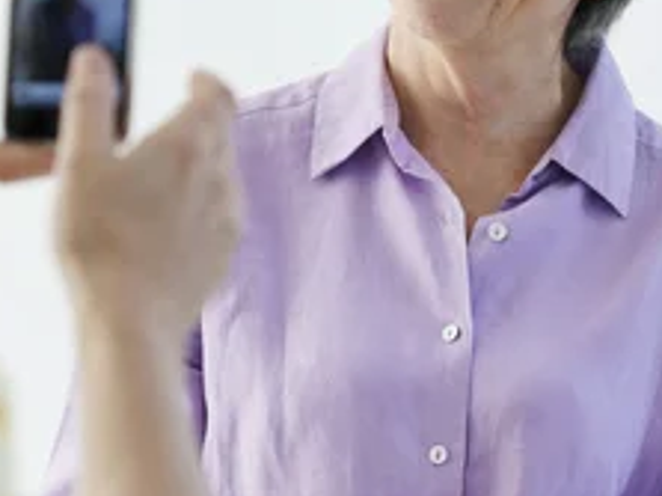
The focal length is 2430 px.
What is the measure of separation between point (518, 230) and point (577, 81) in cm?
20

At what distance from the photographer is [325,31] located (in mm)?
3988

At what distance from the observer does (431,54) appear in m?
1.95

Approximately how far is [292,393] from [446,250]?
0.55 ft

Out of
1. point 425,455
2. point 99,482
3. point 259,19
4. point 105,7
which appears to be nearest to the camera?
point 99,482

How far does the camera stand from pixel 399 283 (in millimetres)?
1856

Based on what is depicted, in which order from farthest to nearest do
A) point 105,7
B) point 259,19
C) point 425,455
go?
1. point 259,19
2. point 425,455
3. point 105,7

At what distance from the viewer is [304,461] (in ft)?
5.92

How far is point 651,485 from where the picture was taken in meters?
1.87

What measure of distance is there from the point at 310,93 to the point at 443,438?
1.06 ft

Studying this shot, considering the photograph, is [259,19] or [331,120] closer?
[331,120]

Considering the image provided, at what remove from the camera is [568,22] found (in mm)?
2021

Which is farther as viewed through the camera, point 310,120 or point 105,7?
point 310,120

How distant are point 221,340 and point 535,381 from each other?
0.79 ft

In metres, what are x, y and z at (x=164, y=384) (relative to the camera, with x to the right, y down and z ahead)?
(-0.07, 0.05, 0.96)

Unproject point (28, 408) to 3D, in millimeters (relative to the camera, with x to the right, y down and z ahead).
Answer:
(-500, 265, 4028)

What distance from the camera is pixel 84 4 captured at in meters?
1.16

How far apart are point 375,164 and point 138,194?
3.05 ft

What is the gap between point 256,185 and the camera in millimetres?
1903

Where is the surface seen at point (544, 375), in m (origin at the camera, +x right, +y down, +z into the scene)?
(0.16, 0.09, 1.81)

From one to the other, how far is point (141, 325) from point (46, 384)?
10.1ft

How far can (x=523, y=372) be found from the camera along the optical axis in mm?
1813

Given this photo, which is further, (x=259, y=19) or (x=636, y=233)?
(x=259, y=19)
